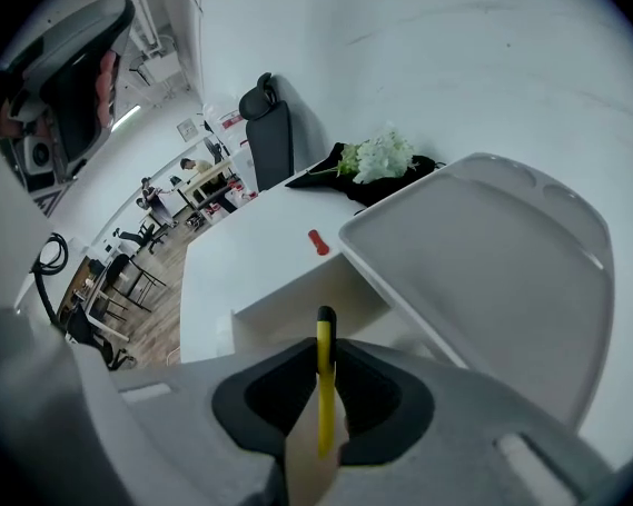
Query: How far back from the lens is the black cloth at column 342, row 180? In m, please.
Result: I'd say 0.325 meters.
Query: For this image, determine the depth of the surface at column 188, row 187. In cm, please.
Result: The camera is 195.6 centimeters from the surface at column 188, row 187.
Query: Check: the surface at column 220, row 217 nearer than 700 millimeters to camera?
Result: No.
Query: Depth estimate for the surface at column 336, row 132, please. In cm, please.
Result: The surface at column 336, row 132 sits about 48.9 centimeters away.
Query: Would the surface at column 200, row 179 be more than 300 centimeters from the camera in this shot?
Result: No.
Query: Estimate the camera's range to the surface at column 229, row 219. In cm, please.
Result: The surface at column 229, row 219 sits about 46.0 centimeters away.
